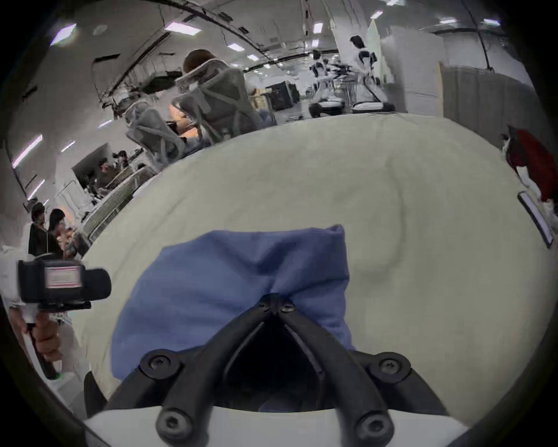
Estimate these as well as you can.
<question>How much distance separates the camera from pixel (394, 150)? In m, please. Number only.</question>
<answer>0.296</answer>
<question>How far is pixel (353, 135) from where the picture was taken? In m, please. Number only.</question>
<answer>0.418</answer>
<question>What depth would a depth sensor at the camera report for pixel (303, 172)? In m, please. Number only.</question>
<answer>0.307</answer>
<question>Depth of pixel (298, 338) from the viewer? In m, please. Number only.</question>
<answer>0.064</answer>
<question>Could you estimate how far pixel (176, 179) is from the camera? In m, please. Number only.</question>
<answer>0.591</answer>
